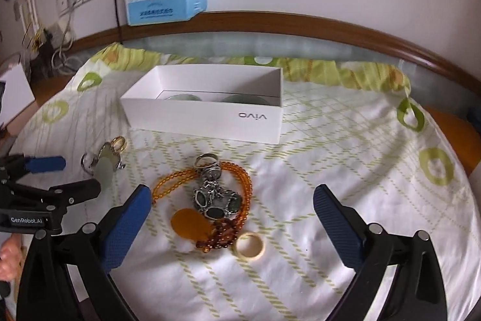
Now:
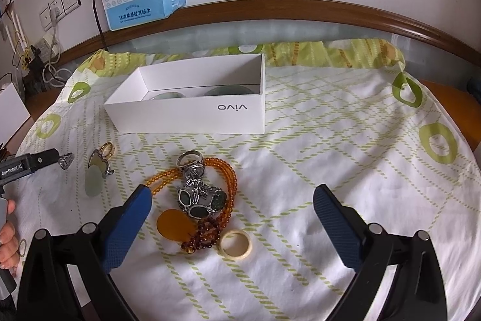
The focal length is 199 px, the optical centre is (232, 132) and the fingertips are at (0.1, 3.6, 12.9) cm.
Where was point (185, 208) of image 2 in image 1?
[201, 209]
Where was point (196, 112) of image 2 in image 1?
[215, 117]
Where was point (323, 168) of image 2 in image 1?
[332, 181]
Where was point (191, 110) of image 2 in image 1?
[210, 114]
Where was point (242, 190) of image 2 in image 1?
[257, 195]
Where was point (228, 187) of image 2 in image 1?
[244, 192]
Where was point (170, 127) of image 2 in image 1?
[187, 128]
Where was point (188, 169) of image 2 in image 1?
[206, 171]
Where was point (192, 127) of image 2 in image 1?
[208, 131]
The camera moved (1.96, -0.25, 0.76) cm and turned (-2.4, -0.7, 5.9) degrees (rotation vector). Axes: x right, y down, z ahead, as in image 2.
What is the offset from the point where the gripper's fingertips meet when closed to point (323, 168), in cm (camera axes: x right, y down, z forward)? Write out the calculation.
In image 1: (332, 181)
Lens distortion: too large to triangulate
Depth by eye ~ 15.6 cm
Right of the camera ~ 7.8 cm
Down from the camera ~ 3.1 cm
From the fingertips = (right, down, depth) - fingertips = (7.8, 3.1, 15.6) - (0.1, 3.6, 12.9) = (7.7, -0.5, 2.7) cm
Between the fingers? no
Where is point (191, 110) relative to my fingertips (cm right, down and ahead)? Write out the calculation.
In image 1: (210, 114)
Lens distortion: too large to triangulate
Depth by eye ~ 18.6 cm
Right of the camera ~ -4.0 cm
Down from the camera ~ -2.1 cm
From the fingertips = (right, down, depth) - fingertips = (-4.0, -2.1, 18.6) - (0.1, 3.6, 12.9) = (-4.1, -5.7, 5.7) cm
Between the fingers? no
